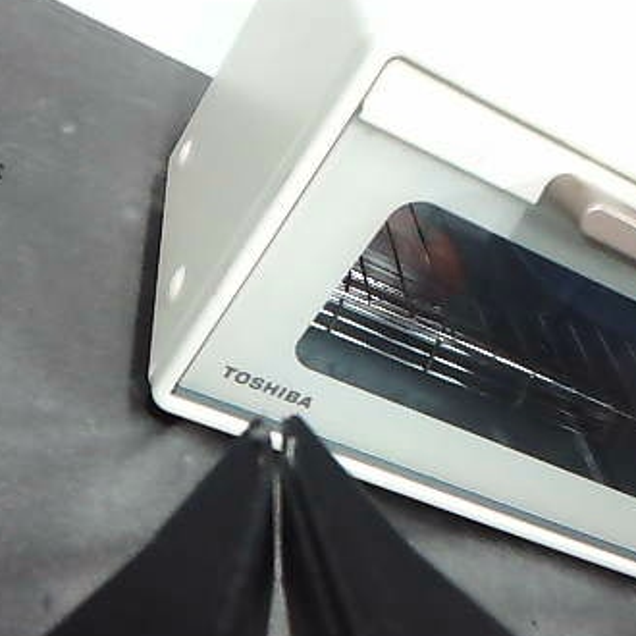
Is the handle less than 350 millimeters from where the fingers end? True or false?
True
